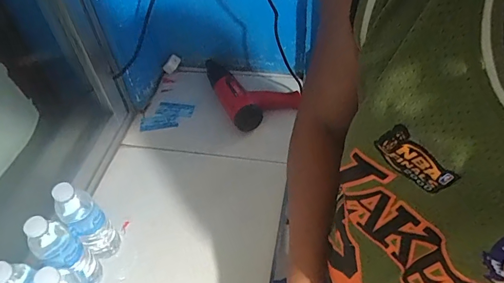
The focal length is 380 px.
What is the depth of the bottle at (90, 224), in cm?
69.7
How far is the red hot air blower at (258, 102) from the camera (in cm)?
100.9
